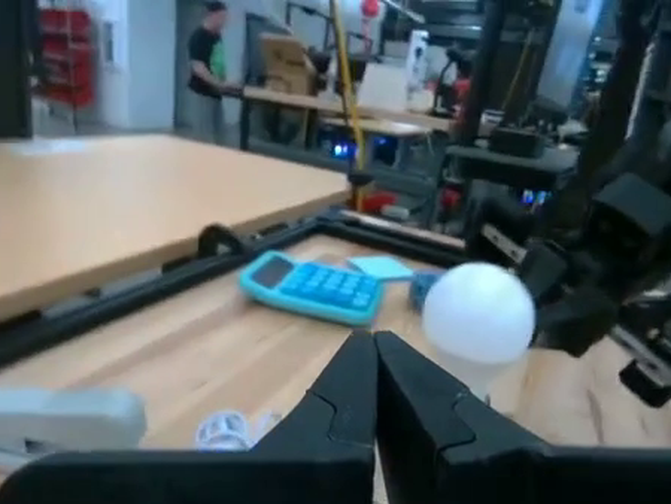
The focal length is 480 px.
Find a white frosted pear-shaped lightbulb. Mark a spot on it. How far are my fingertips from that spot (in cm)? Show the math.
Where the fingertips would meet: pixel (377, 357), depth ≈ 11.0 cm
White frosted pear-shaped lightbulb: pixel (480, 306), depth ≈ 23.7 cm
Forward = object depth − fingertip depth = 23.7 − 11.0 = 12.7 cm
Right of the fingertips ≈ 6.3 cm
Down from the fingertips ≈ -0.3 cm
Straight-line distance = √(forward² + right² + down²) = √(12.7² + 6.3² + (-0.3)²) = 14.2 cm
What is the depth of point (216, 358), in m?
0.420
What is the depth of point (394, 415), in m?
0.084
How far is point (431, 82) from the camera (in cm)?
255.6
